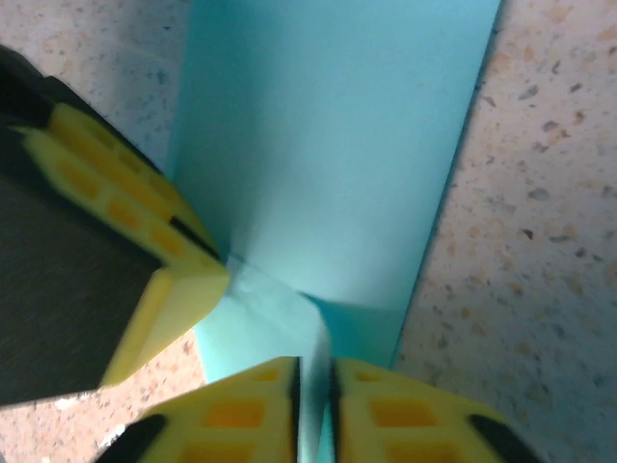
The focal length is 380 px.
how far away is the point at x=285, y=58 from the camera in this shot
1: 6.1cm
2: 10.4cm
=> 2
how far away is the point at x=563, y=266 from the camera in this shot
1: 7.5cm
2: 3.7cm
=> 1
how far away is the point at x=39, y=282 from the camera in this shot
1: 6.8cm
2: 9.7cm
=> 1
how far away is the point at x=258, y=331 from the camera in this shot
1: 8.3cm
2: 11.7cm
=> 2
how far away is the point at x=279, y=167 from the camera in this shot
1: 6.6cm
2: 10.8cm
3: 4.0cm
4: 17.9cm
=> 2
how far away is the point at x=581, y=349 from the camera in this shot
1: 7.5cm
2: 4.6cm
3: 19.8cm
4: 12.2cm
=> 1
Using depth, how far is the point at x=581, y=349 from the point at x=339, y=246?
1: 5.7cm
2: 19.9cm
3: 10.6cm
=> 1
